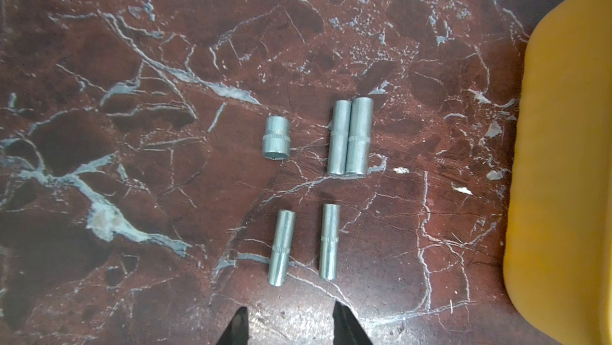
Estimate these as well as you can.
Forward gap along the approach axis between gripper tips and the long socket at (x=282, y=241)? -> approximately 0.055m
